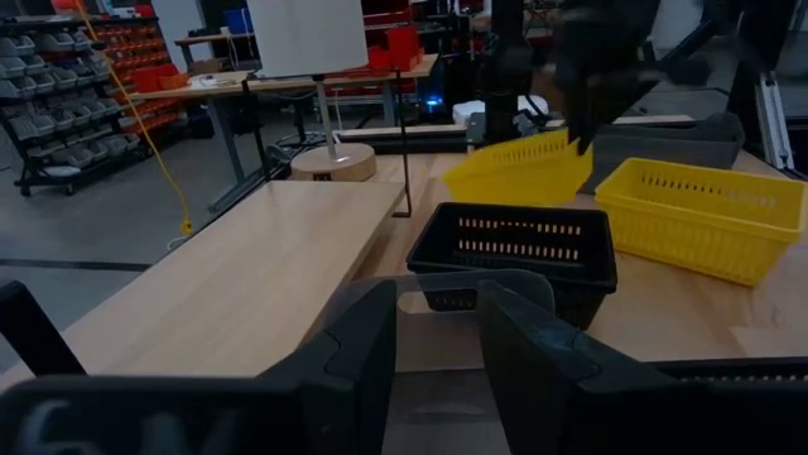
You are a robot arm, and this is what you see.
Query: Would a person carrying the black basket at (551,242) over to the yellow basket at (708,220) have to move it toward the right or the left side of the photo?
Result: Right
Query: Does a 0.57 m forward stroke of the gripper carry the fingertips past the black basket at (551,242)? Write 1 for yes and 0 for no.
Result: 1
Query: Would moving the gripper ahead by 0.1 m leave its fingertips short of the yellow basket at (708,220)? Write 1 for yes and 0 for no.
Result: 1
